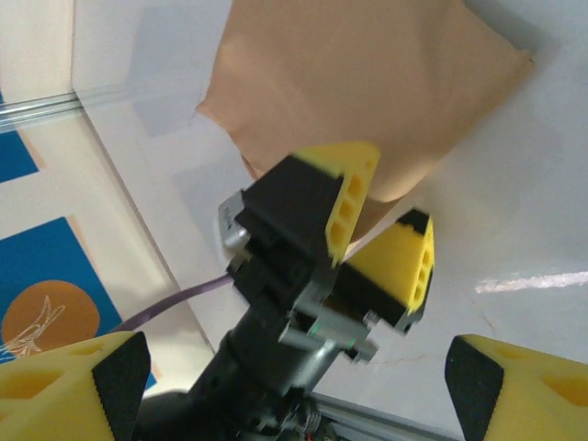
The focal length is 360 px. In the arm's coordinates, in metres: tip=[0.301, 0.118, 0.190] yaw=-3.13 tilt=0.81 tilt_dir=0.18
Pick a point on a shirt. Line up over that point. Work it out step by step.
Shirt: pixel (367, 82)
Going straight down, the gripper lands at: (528, 158)
Offset right in the picture ≈ -0.110 m
Offset up in the picture ≈ 0.021 m
Picture right, in the arm's axes = (cos(yaw), sin(yaw)) = (cos(-3.13), sin(-3.13)) = (-1.000, -0.012)
Picture up, in the arm's axes = (-sin(yaw), cos(yaw)) = (0.012, -1.000)
Move = offset right × picture right + offset up × picture up = -0.110 × (-1.000, -0.012) + 0.021 × (0.012, -1.000) = (0.110, -0.020) m
New position = tip + move = (0.301, 0.118) + (0.110, -0.020) = (0.411, 0.098) m
Distance to move = √(0.110² + (-0.020)²) = 0.112 m
Lined up before the move (within 0.02 m)? 0.112 ≥ 0.02, so no
